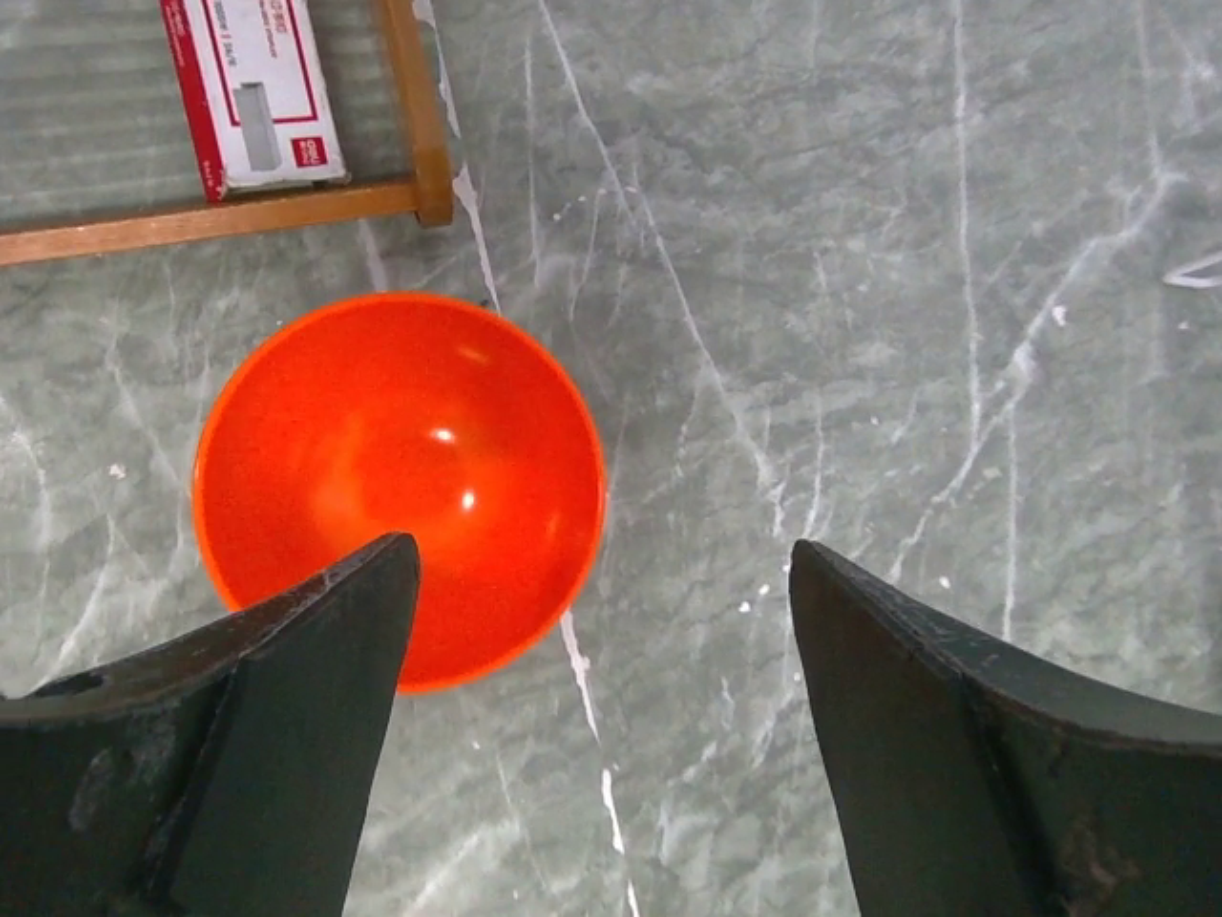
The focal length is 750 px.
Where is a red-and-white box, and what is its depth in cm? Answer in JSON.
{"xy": [258, 86], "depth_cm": 23.9}
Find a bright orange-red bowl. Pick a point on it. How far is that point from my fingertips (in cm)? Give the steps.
Where the fingertips would meet: at (615, 558), depth ≈ 14.9 cm
Bright orange-red bowl: at (398, 478), depth ≈ 24.1 cm
Ahead = object depth - fingertip depth = 24.1 - 14.9 = 9.2 cm
Right of the fingertips ≈ -6.9 cm
Down from the fingertips ≈ -1.4 cm
Distance = √(ahead² + right² + down²) = √(9.2² + (-6.9)² + (-1.4)²) = 11.6 cm
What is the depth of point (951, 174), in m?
0.34
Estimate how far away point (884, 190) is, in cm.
32.7
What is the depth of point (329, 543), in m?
0.23
